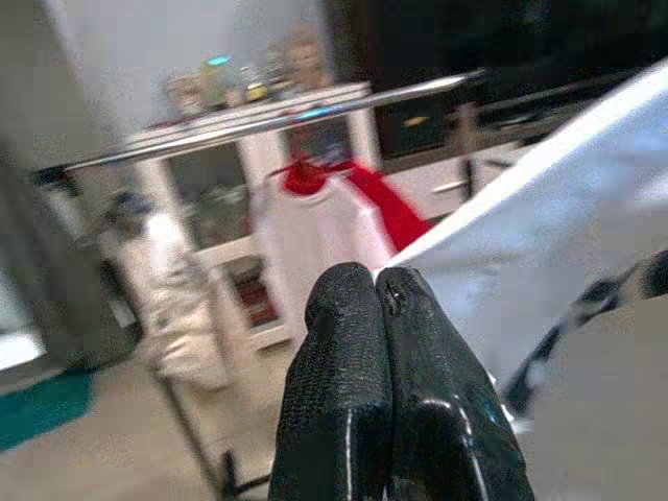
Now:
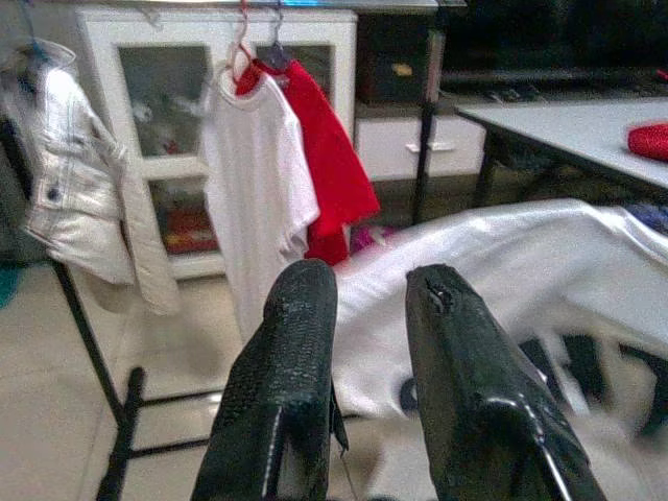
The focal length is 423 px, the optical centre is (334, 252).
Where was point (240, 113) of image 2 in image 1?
[300, 208]
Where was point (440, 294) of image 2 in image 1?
on the gripper
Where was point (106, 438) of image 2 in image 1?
out of view
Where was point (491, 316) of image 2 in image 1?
on the gripper
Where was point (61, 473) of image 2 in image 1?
out of view
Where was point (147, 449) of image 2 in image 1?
out of view
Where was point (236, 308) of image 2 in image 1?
hidden
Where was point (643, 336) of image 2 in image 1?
out of view
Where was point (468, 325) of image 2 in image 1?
on the gripper
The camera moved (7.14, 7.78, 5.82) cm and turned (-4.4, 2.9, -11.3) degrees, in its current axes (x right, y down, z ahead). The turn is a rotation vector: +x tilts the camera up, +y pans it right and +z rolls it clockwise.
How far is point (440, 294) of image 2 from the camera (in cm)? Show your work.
Match in image 1: it moves with the camera, so can't triangulate
Depth by eye ≈ 7.8 cm
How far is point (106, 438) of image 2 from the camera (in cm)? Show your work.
Match in image 1: out of view, so can't triangulate
Depth by eye ≈ 90.2 cm
